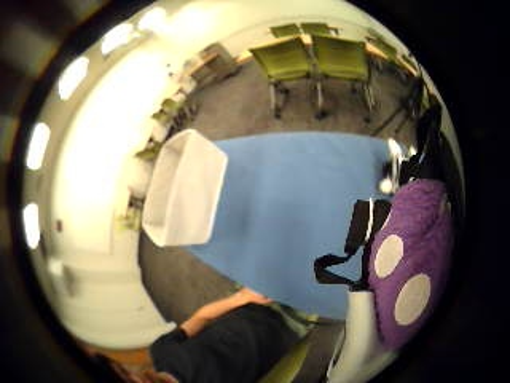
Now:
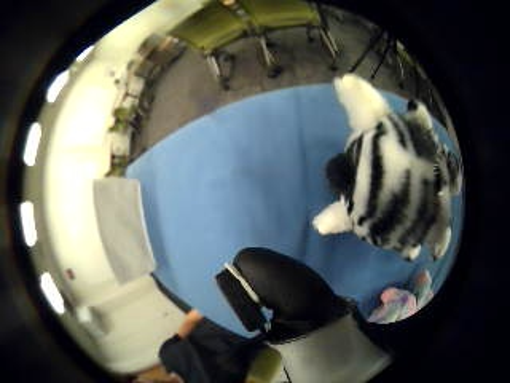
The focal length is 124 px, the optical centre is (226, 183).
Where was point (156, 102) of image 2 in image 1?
[204, 109]
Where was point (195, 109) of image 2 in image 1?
[244, 126]
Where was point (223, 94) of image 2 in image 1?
[273, 122]
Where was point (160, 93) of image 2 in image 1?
[209, 101]
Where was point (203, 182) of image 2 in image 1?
[313, 163]
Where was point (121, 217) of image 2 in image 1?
[204, 177]
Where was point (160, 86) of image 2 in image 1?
[210, 95]
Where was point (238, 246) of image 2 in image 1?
[335, 203]
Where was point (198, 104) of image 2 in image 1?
[248, 122]
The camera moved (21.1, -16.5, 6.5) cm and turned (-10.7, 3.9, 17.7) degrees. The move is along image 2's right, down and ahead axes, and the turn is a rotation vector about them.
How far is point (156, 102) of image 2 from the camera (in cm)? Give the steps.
Match in image 1: (204, 109)
Lens distortion: too large to triangulate
Depth by eye ≈ 185.8 cm
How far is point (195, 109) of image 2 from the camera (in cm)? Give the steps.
Match in image 1: (244, 126)
Lens distortion: too large to triangulate
Depth by eye ≈ 126.2 cm
